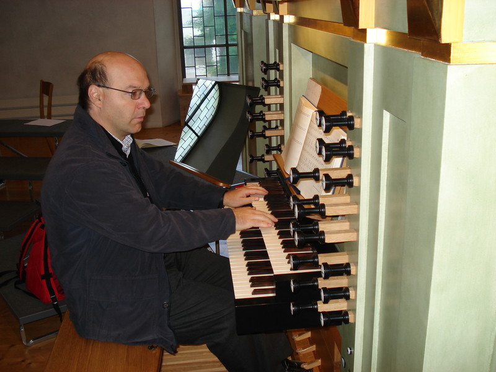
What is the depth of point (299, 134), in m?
2.199
